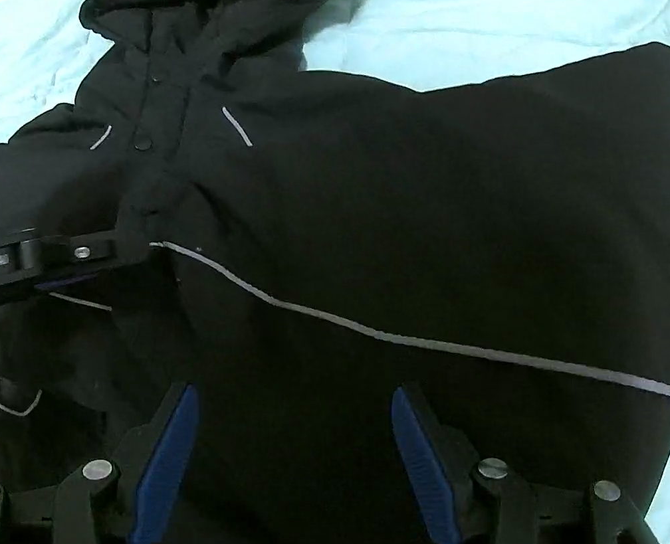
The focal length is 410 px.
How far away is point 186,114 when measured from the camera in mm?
328

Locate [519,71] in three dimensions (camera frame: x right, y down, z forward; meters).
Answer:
(0.149, -0.160, 0.276)

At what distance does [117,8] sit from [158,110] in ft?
0.69

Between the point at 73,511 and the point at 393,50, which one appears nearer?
the point at 73,511

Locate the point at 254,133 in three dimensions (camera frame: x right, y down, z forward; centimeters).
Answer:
(-6.0, -10.8, 30.1)

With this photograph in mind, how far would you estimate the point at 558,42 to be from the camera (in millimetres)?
269

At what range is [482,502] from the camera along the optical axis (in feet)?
0.23

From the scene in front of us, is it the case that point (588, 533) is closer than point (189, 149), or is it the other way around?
point (588, 533)

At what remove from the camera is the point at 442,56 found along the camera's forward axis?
1.015 feet

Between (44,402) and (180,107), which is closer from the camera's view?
(44,402)

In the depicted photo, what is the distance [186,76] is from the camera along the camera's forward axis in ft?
1.14

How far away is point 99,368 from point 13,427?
4.19 inches

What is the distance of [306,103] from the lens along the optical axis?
11.68 inches

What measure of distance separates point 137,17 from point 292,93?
0.27m

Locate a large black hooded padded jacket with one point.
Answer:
[433, 214]

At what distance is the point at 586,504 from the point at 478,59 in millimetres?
330

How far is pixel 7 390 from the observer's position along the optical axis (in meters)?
0.24

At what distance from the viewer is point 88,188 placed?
0.914 ft
